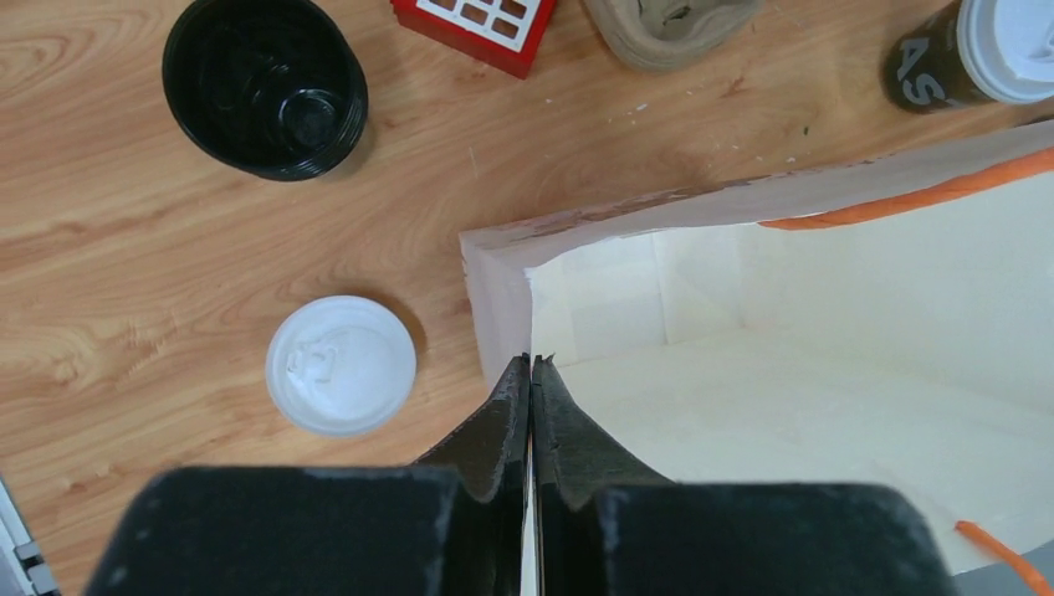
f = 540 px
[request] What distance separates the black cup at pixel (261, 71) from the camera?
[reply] 31.0 cm.
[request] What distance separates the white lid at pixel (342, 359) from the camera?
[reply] 35.6 cm.
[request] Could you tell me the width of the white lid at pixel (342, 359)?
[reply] 9.3 cm.
